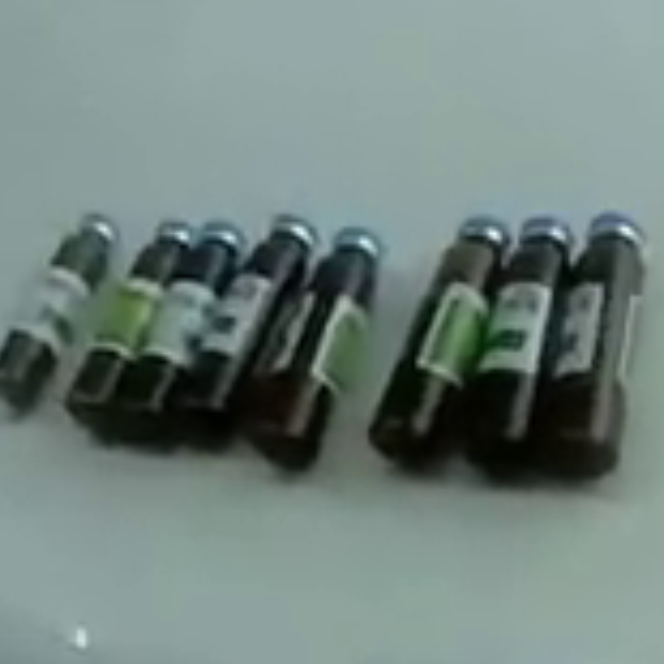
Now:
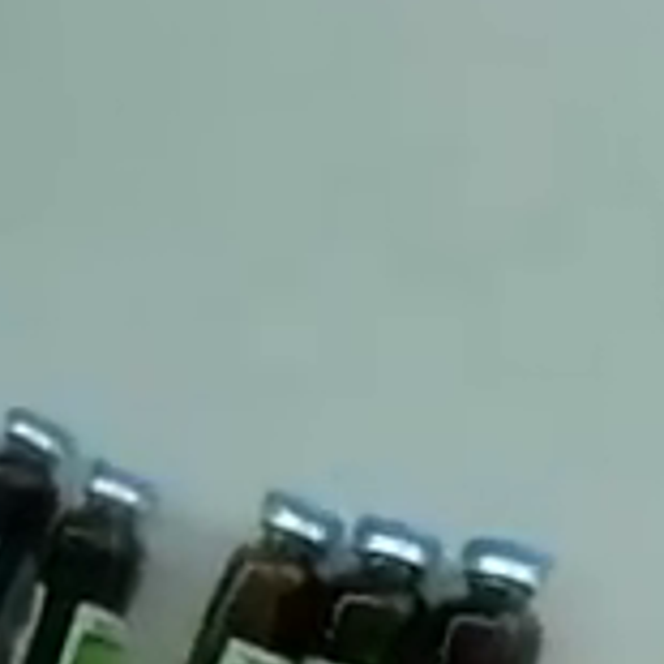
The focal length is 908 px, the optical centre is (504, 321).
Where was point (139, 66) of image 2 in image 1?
[318, 62]
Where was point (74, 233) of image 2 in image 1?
[292, 149]
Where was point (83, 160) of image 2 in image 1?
[290, 113]
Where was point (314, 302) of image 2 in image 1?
[469, 154]
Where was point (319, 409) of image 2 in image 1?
[482, 202]
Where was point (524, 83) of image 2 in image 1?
[582, 35]
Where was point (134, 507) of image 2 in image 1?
[369, 252]
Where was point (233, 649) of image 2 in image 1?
[449, 294]
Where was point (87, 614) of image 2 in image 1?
[342, 307]
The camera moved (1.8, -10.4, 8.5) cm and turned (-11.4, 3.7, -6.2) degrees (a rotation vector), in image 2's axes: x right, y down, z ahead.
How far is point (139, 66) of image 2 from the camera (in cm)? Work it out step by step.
Same point in image 1: (318, 62)
Lens distortion: too large to triangulate
Depth ~ 21.5 cm
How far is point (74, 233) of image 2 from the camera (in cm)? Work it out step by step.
Same point in image 1: (292, 149)
Lens distortion: too large to triangulate
Depth ~ 19.1 cm
